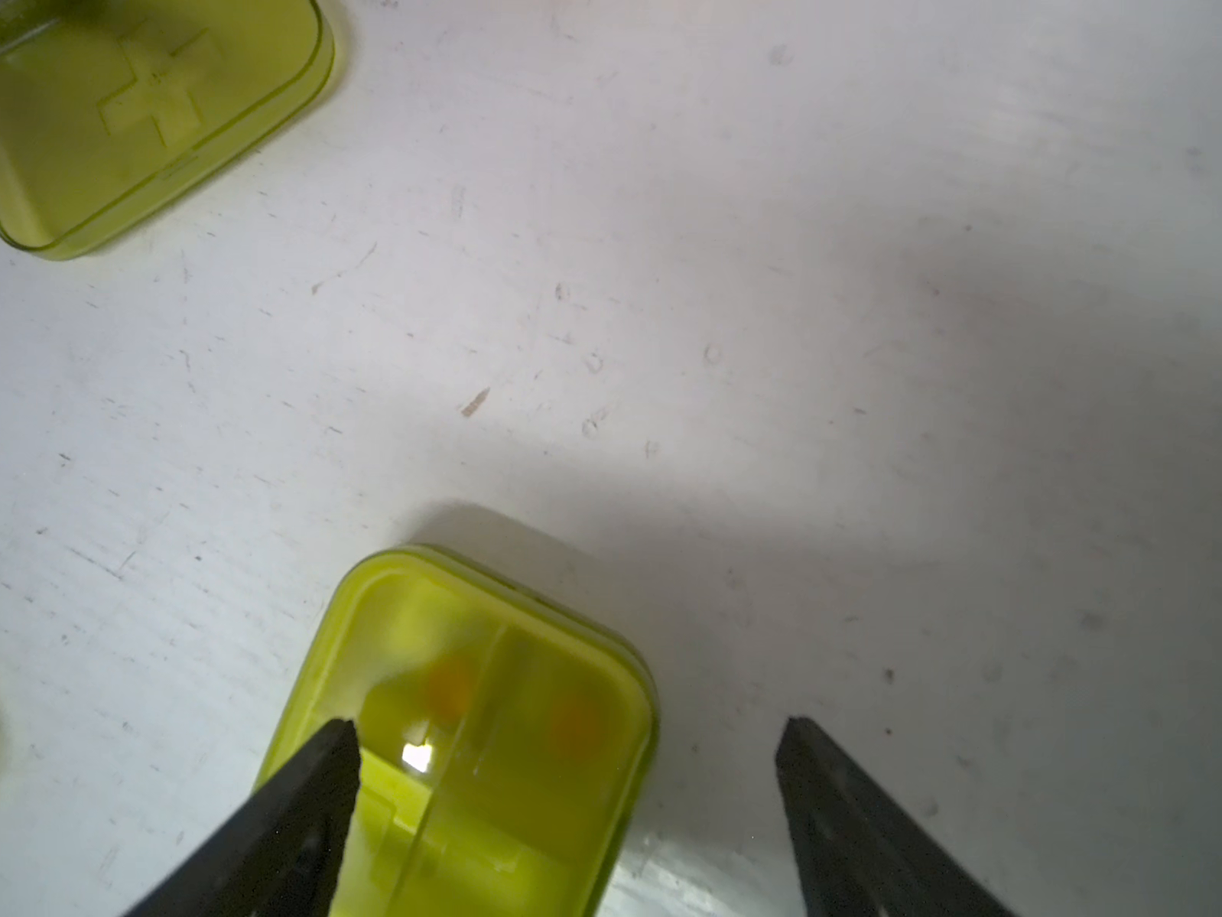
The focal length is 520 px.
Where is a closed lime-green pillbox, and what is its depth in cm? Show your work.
Location: (478, 739)
Opposite edges: (290, 693), (623, 832)
Size in pixels = √((623 − 290)² + (832 − 693)²) = 361 px
Real size ≈ 7.1 cm
Depth = focal length × real size ÷ size in pixels = 520 × 7.1 ÷ 361 = 10.2 cm
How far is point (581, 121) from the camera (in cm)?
12.6
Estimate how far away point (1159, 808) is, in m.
0.101
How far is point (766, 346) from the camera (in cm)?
11.7
